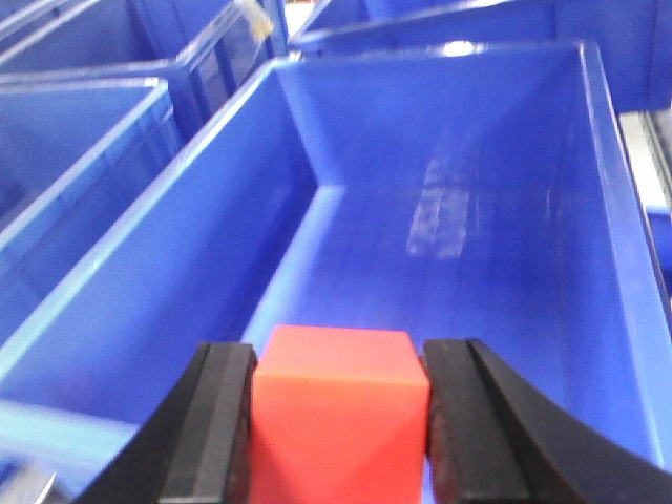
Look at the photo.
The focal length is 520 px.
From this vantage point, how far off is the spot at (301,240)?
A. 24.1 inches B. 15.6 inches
A

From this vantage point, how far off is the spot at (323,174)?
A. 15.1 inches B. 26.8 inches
B

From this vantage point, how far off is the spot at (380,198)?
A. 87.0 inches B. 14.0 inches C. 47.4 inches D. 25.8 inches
D

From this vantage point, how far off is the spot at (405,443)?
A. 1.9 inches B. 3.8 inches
B

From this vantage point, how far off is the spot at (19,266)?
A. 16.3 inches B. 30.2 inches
A

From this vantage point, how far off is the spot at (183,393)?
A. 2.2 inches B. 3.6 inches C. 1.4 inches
B

